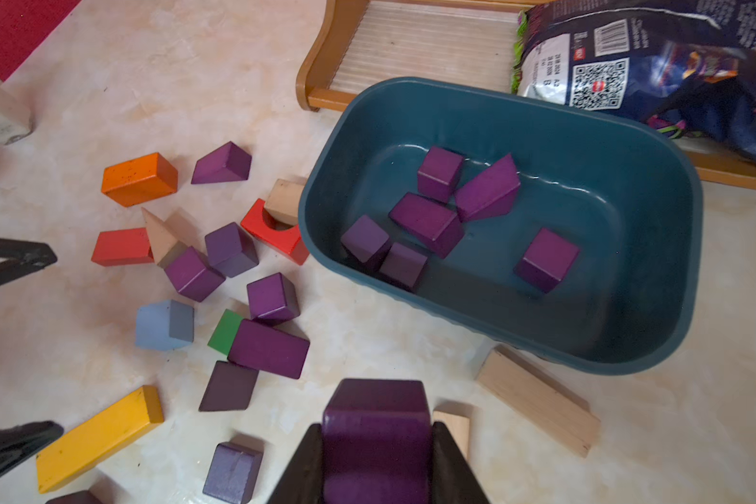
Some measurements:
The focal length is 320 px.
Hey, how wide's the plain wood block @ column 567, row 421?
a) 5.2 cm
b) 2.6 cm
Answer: b)
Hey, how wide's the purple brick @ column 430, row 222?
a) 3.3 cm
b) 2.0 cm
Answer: a)
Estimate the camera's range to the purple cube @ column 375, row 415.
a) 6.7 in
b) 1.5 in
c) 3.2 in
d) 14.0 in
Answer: c)
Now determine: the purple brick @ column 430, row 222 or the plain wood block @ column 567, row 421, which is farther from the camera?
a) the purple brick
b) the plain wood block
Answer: a)
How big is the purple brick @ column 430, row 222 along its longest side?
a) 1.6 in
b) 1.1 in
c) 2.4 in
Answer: c)
